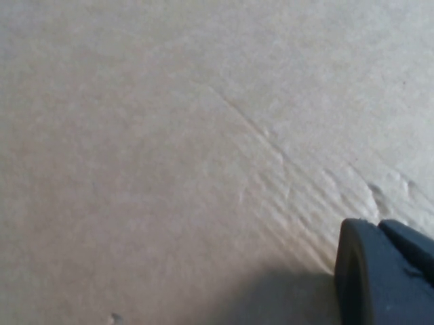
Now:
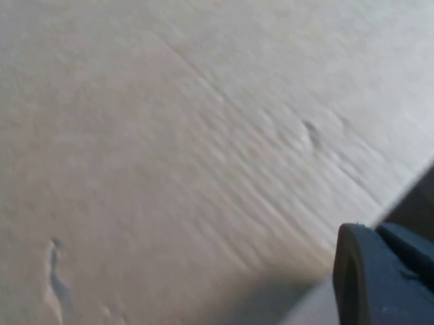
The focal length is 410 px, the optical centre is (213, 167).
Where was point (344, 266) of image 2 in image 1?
on the gripper
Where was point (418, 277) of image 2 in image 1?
on the gripper
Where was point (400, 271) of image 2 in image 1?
on the gripper
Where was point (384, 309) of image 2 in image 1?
on the gripper
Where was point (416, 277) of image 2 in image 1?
on the gripper
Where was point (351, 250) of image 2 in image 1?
on the gripper
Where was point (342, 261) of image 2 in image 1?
on the gripper
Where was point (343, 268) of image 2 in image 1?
on the gripper
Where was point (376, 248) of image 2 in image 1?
on the gripper
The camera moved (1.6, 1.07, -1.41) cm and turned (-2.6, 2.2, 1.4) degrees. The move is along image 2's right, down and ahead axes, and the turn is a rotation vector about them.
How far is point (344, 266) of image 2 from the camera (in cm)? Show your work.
In image 1: it moves with the camera, so can't triangulate
Depth by eye ≈ 10.8 cm
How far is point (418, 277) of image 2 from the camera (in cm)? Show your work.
In image 1: it moves with the camera, so can't triangulate
Depth by eye ≈ 8.5 cm
